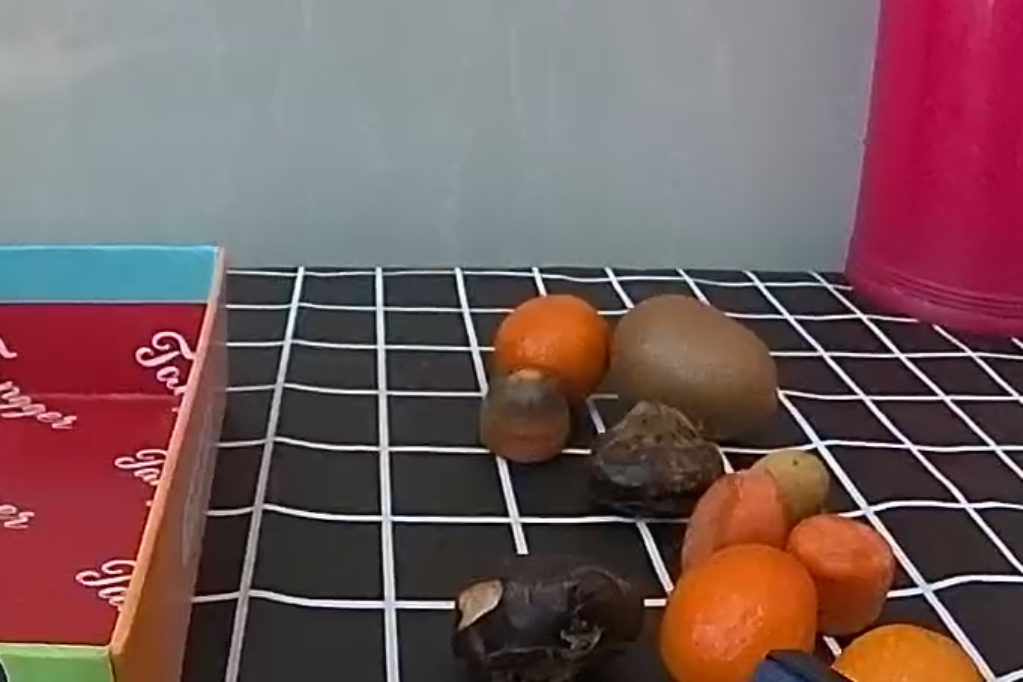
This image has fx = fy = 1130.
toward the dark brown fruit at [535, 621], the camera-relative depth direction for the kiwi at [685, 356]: closer
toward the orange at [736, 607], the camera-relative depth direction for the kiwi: closer
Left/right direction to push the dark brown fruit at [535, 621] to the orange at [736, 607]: right.
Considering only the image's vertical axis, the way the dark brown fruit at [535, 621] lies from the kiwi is down.
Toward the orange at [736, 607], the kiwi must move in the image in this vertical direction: down.
